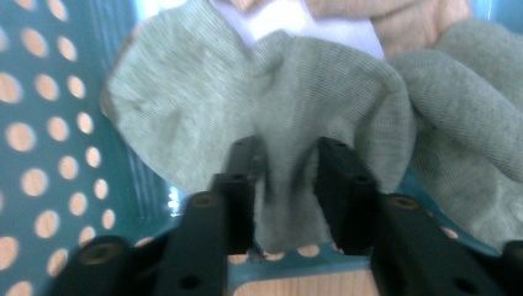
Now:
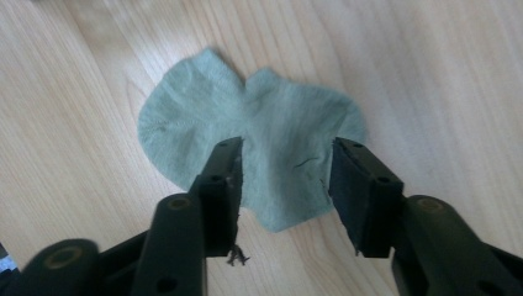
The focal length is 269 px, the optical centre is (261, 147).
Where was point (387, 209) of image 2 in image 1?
on the gripper
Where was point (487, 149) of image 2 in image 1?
out of view
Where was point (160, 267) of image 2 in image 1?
on the gripper
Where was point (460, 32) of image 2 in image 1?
out of view
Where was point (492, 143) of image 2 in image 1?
out of view
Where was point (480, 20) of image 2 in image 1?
out of view
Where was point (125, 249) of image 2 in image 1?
on the gripper
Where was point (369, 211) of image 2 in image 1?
on the gripper
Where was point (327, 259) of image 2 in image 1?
out of view
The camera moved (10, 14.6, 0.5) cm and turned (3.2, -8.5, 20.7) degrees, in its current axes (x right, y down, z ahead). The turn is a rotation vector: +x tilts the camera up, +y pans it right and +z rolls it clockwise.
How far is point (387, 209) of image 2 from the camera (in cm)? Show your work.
In image 1: it moves with the camera, so can't triangulate
Estimated depth ~ 7.3 cm
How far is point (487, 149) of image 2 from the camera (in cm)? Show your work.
In image 1: out of view, so can't triangulate
Estimated depth ~ 15.5 cm
